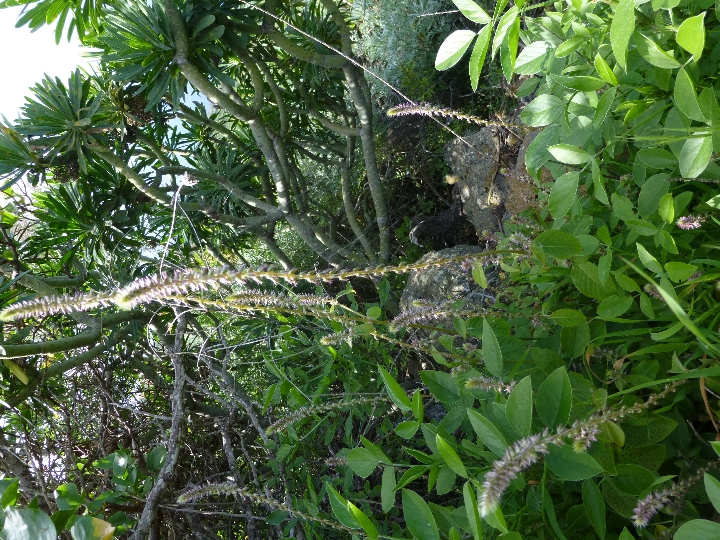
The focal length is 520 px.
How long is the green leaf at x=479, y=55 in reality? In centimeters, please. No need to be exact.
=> 6 centimeters
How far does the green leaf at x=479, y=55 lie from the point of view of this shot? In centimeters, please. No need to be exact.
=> 48 centimeters
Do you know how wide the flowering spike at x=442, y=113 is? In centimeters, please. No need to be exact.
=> 1 centimeter
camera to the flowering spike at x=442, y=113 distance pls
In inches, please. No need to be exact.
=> 27 inches
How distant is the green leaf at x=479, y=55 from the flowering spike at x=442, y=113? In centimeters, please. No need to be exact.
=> 20 centimeters
